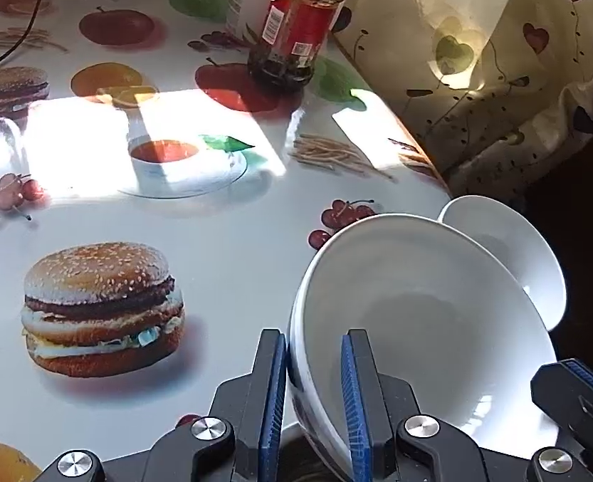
**Figure out whether the spot at column 381, row 226 or the spot at column 8, row 195 is nearer the camera.**
The spot at column 381, row 226.

**Figure out whether the spot at column 52, row 293 or the spot at column 468, row 475 is nearer the camera.**
The spot at column 468, row 475.

**Figure out whether the spot at column 50, row 262 or the spot at column 103, row 177 is nearer the camera.**
The spot at column 50, row 262.

